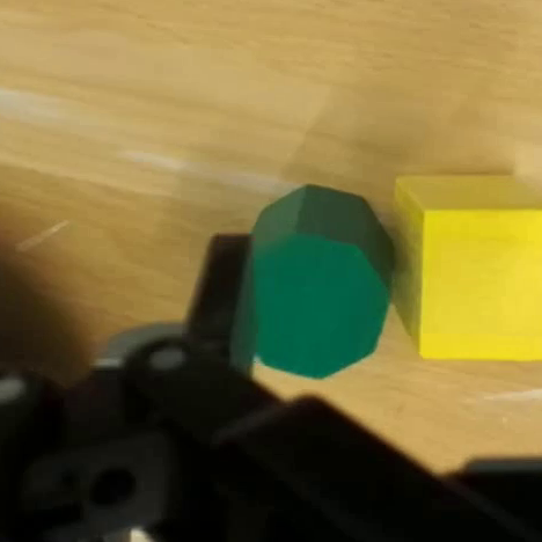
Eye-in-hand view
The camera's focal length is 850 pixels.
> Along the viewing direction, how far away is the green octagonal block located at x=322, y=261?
Roughly 0.196 metres.
